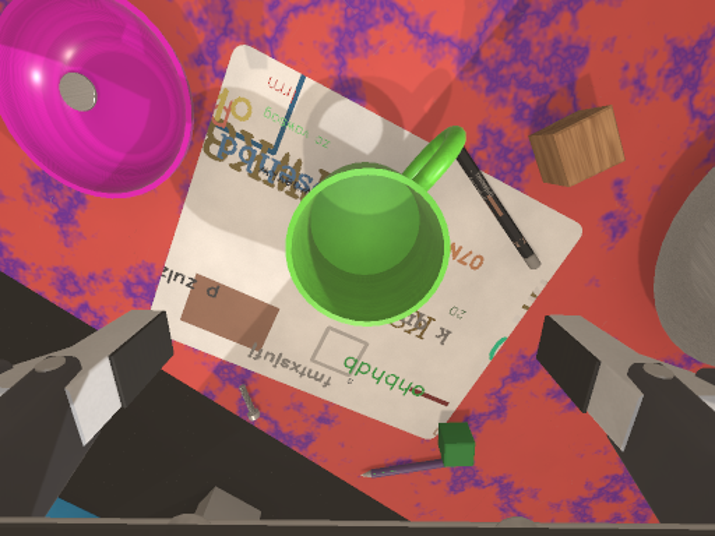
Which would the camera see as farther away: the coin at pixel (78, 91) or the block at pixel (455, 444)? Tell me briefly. The block is the farther one.
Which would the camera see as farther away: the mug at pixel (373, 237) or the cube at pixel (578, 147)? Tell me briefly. The mug is the farther one.
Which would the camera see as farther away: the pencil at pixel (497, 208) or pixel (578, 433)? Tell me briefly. Pixel (578, 433) is the farther one.
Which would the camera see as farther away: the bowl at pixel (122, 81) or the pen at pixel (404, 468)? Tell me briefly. The pen is the farther one.
